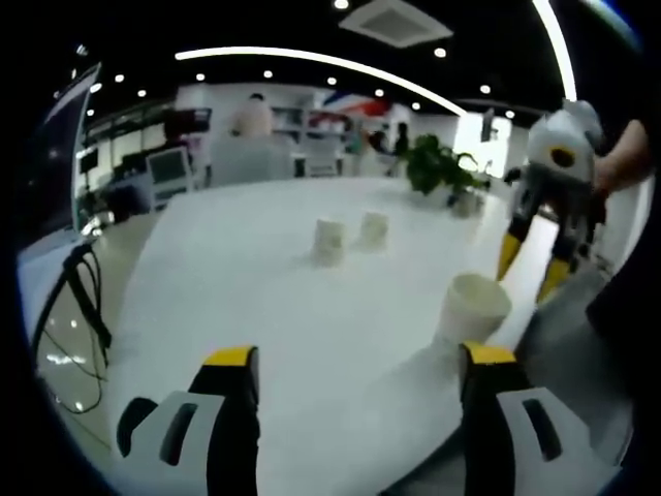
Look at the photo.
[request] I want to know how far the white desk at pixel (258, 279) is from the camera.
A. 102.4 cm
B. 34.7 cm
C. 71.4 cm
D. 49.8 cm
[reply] B.
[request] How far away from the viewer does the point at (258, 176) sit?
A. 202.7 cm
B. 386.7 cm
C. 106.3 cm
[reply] C.
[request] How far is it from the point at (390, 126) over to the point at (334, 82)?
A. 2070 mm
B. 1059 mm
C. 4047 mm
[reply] A.
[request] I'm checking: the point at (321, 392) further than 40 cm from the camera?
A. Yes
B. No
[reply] B.
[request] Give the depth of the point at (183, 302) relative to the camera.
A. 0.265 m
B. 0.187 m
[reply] A.
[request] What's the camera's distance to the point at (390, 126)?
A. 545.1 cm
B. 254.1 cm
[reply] A.
